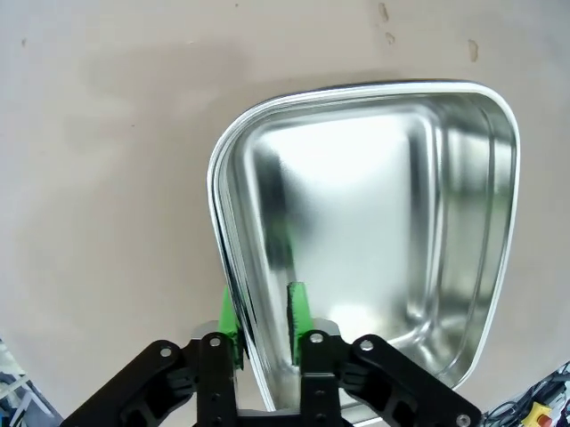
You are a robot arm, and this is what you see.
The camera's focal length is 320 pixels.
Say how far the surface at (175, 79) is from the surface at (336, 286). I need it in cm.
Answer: roughly 13.8 cm
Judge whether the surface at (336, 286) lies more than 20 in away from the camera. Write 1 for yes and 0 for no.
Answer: 0
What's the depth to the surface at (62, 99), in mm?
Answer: roughly 130 mm
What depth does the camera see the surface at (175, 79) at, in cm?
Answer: roughly 13.5 cm
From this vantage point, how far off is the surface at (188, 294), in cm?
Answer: roughly 18.1 cm
